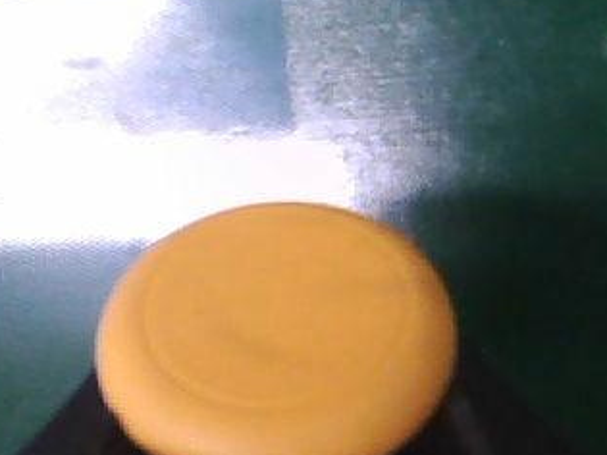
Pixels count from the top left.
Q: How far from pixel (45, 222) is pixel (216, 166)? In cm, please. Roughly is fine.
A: About 4 cm.
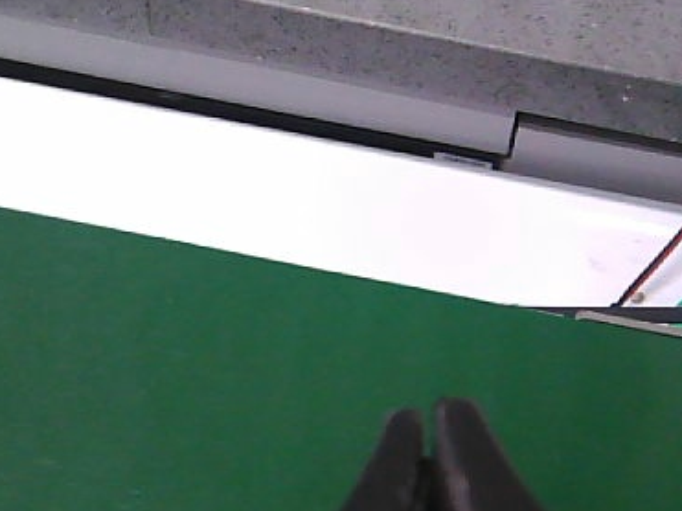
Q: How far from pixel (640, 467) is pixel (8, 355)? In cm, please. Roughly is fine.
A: About 24 cm.
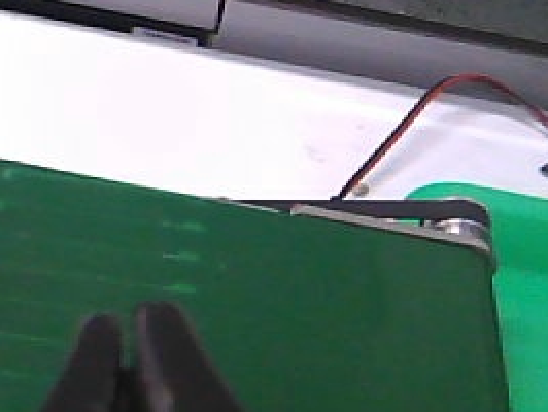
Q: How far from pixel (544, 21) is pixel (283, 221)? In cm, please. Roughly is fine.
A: About 22 cm.
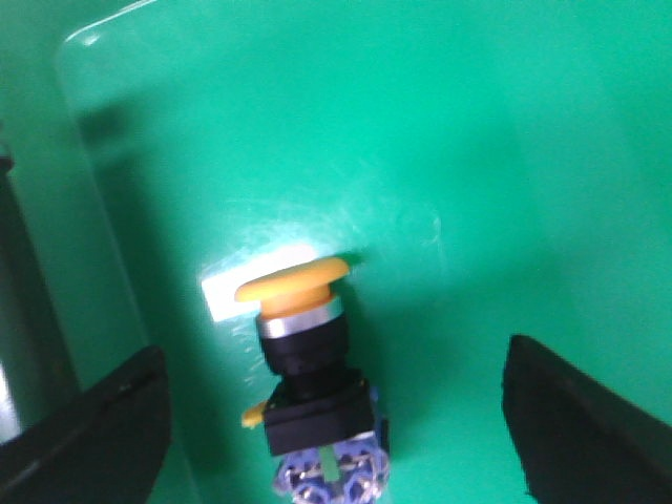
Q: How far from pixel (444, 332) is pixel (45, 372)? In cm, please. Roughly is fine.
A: About 13 cm.
